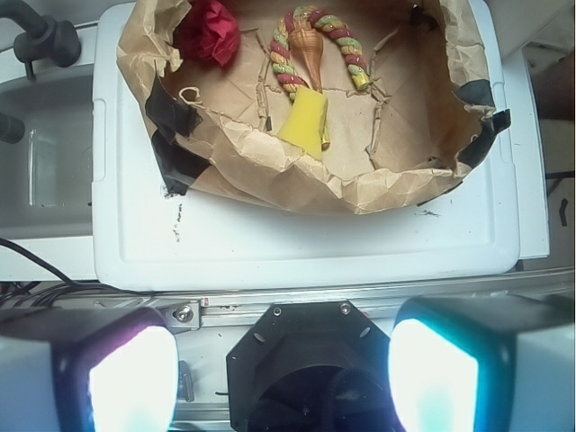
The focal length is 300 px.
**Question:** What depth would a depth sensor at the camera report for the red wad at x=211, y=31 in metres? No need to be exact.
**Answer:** Close to 0.24 m.

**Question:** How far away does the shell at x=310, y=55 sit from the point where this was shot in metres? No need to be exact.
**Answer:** About 0.26 m.

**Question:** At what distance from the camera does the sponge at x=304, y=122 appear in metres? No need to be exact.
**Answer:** The depth is 0.25 m.

